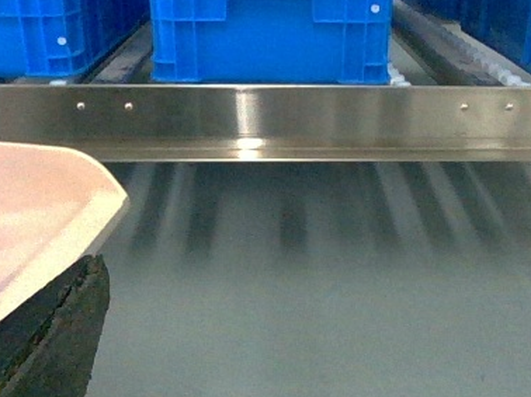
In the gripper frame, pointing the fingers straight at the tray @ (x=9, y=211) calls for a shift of 15 centimetres to the left and 10 centimetres down.
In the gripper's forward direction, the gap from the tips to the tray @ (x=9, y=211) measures 15 centimetres.
